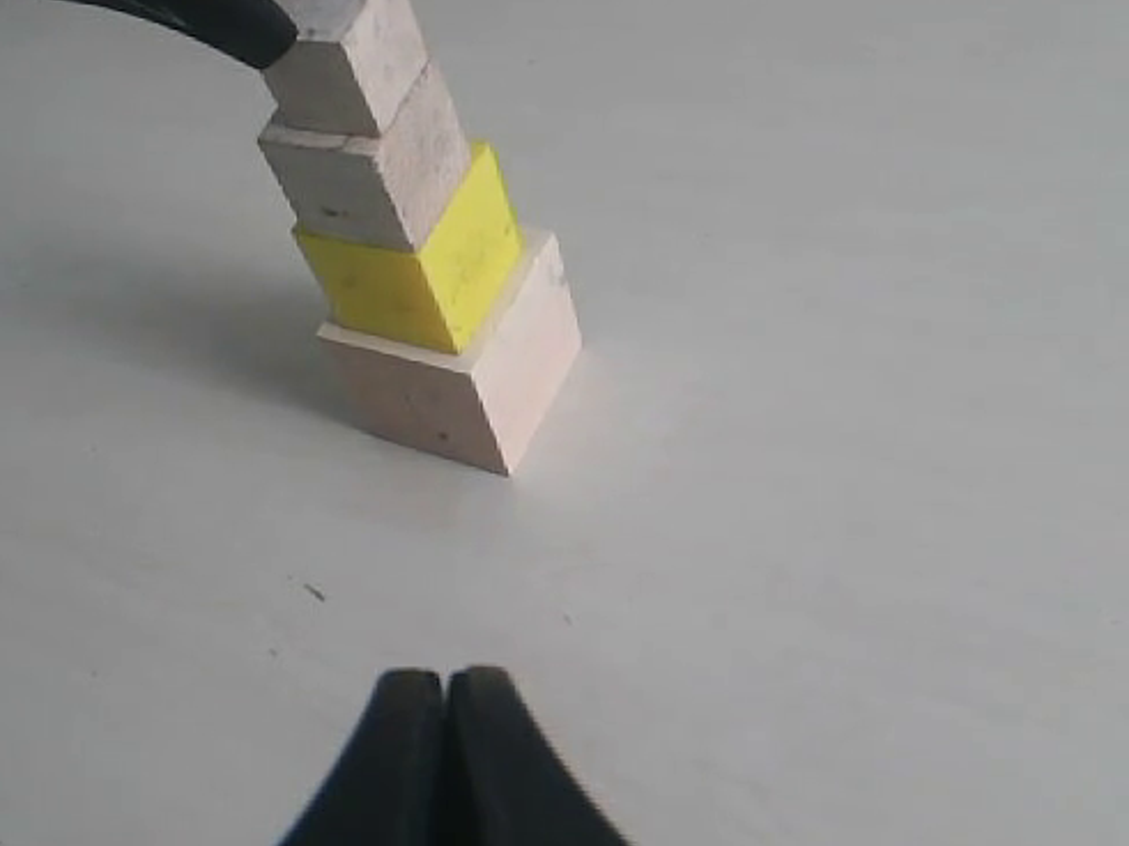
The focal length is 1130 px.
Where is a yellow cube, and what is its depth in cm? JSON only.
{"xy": [426, 297], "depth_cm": 43.6}
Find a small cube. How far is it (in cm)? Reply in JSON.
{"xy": [350, 70], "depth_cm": 35.7}
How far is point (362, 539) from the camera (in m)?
0.525
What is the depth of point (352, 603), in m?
0.507
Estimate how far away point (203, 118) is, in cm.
75.2
